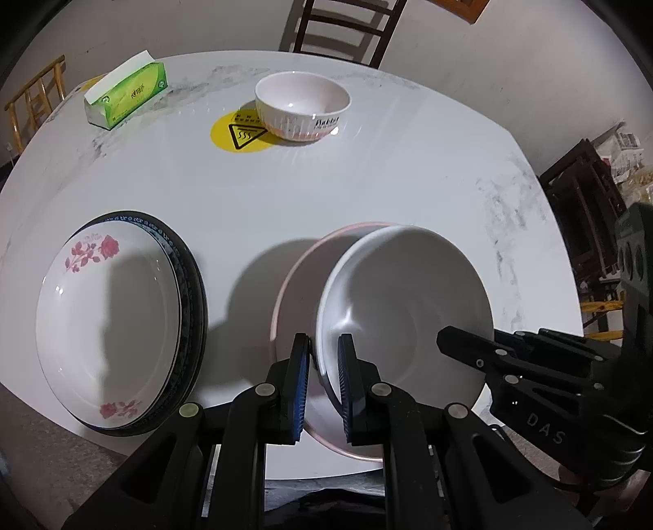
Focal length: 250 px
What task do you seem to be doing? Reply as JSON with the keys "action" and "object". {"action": "gripping and moving", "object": "bowl"}
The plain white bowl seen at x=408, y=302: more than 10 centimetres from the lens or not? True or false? true
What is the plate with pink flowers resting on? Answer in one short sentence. It is resting on a dark plate with a blue patterned rim.
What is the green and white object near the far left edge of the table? a box of tissues
